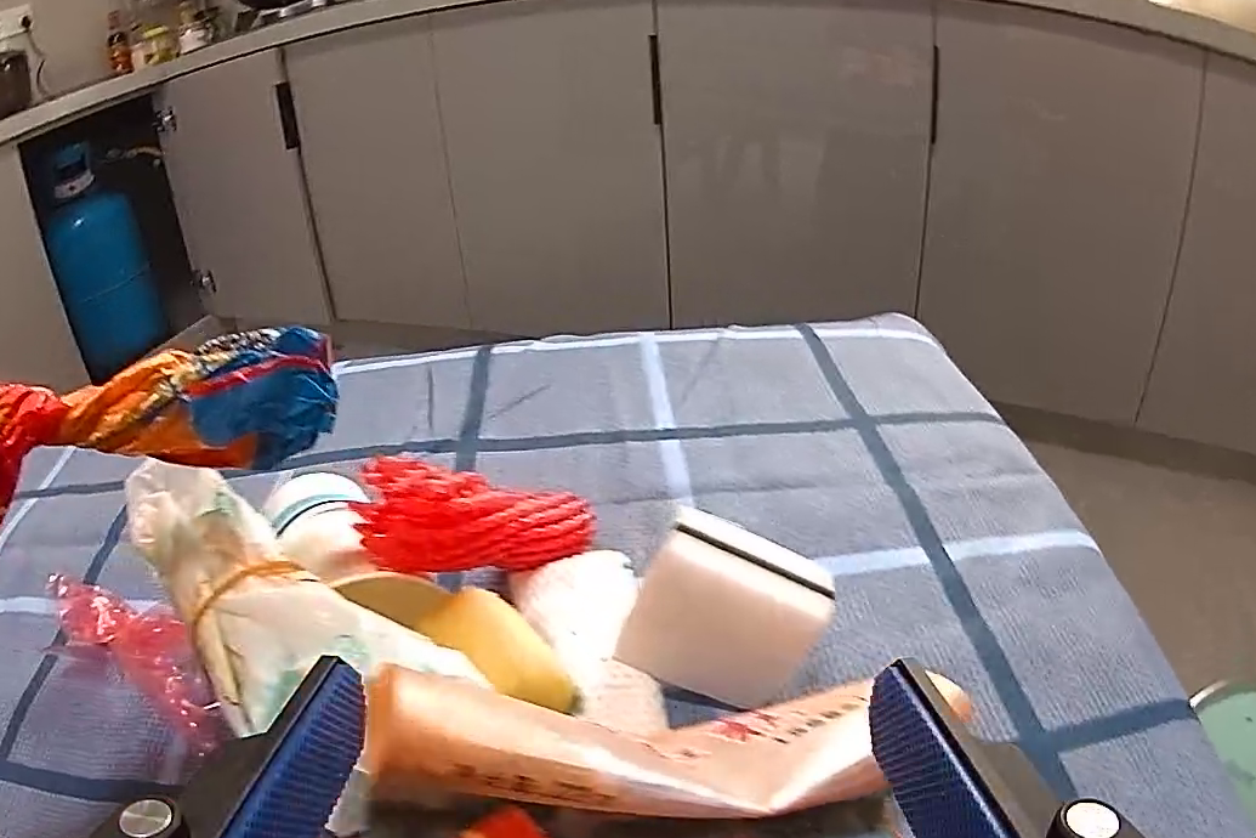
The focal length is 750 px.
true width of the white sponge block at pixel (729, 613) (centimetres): 5.8
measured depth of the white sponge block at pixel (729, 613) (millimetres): 228
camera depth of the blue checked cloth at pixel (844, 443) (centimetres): 37.7
